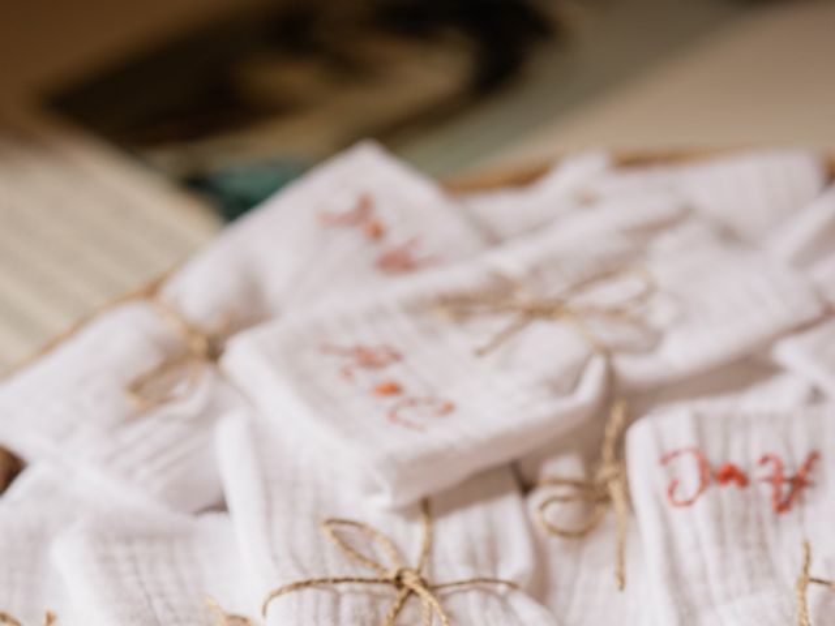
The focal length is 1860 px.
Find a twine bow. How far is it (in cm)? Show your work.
Location: (549, 308)
Edges: (442, 311), (649, 298)
Size in pixels = sqrt((649 - 442)**2 + (311 - 298)**2) = 207 px
Real size ~ 5.0 cm
Depth = focal length * real size / size in pixels = 1860 * 5.0 / 207 = 44.9 cm
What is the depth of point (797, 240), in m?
0.47
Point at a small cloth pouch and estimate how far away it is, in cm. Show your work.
Location: (532, 369)
Edges: (261, 411), (799, 275)
Size in pixels = sqrt((799 - 261)**2 + (411 - 275)**2) = 555 px
Real size ~ 13.1 cm
Depth = focal length * real size / size in pixels = 1860 * 13.1 / 555 = 43.9 cm
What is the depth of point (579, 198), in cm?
49.7
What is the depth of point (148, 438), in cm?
41.9
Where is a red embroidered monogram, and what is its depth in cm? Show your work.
Location: (741, 479)
Edges: (660, 463), (812, 483)
Size in pixels = sqrt((812 - 660)**2 + (483 - 463)**2) = 153 px
Real size ~ 3.3 cm
Depth = focal length * real size / size in pixels = 1860 * 3.3 / 153 = 40.1 cm
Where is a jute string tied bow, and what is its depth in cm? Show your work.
Location: (616, 424)
Edges: (553, 299), (624, 586)
Size in pixels = sqrt((624 - 553)**2 + (586 - 299)**2) = 296 px
Real size ~ 7.1 cm
Depth = focal length * real size / size in pixels = 1860 * 7.1 / 296 = 44.6 cm
